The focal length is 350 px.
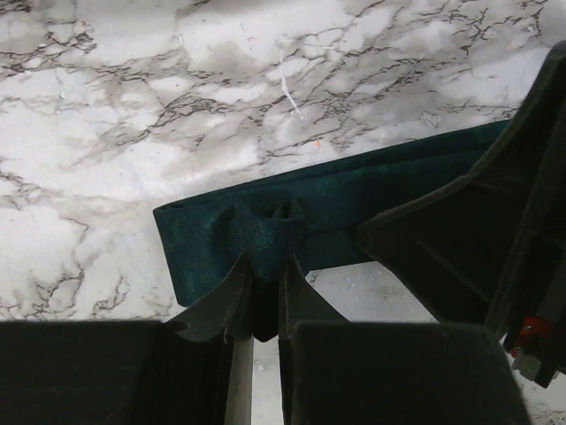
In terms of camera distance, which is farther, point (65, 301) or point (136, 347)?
point (65, 301)

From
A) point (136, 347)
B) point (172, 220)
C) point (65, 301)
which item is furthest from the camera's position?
point (65, 301)

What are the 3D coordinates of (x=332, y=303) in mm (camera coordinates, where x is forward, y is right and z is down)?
(203, 27, 51)

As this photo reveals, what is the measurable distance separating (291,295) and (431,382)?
0.068 meters

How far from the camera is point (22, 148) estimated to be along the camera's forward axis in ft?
0.655

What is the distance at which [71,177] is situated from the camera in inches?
7.89

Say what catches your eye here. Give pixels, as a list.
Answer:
- teal tie [354, 190]

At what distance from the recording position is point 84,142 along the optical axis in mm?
199

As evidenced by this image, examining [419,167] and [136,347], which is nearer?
[136,347]

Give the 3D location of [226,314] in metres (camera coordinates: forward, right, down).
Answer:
(0.083, -0.014, 0.024)

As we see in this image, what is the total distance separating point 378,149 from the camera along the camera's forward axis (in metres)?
0.196

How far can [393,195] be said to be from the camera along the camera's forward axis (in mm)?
188

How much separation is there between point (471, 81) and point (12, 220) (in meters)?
0.277

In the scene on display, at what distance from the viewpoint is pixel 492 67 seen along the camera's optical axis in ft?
0.630

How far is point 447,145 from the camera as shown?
18.8cm

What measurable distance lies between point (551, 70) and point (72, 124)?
22.1cm

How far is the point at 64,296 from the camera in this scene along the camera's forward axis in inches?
8.09

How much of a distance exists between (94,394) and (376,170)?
174 mm
